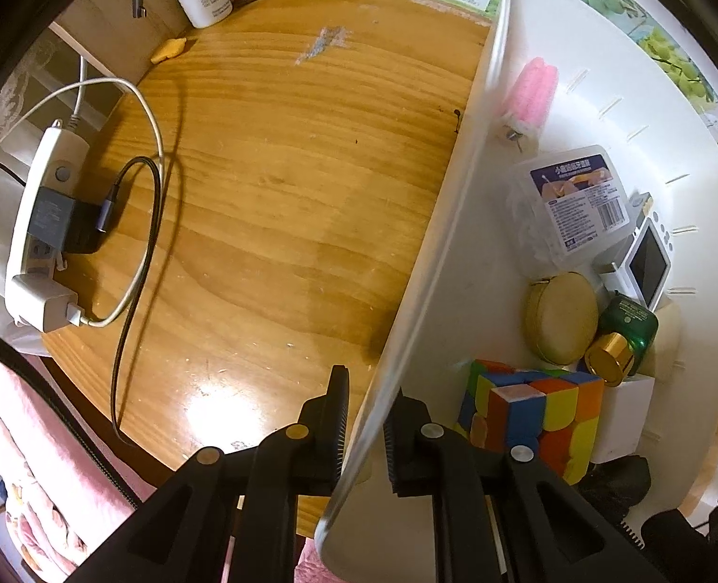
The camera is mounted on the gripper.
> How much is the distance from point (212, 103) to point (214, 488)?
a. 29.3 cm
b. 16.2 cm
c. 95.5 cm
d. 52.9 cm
a. 29.3 cm
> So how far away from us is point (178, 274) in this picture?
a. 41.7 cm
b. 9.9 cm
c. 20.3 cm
c. 20.3 cm
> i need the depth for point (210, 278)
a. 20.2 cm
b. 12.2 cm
a. 20.2 cm
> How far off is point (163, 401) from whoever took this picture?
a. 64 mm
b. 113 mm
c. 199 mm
c. 199 mm
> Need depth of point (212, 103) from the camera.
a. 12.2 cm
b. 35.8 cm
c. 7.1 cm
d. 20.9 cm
d. 20.9 cm
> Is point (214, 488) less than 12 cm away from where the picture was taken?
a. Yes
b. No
a. Yes
